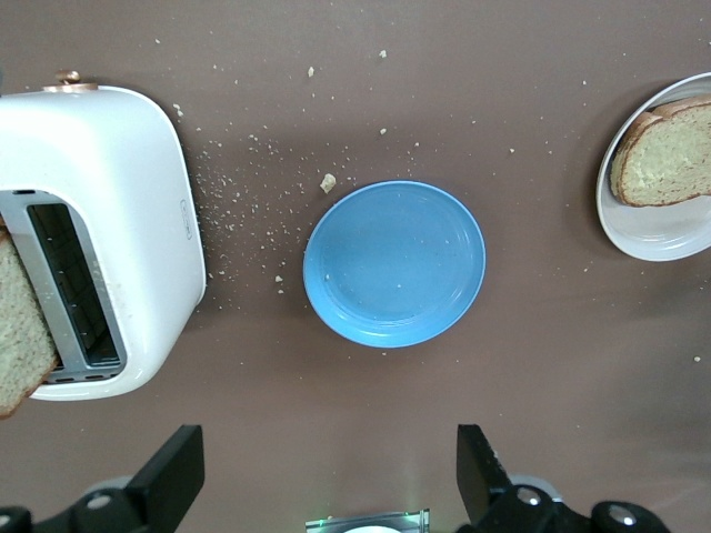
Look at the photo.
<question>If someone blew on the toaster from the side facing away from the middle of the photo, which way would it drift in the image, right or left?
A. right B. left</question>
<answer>A. right</answer>
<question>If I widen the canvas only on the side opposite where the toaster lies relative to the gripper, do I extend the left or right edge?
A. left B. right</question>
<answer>B. right</answer>
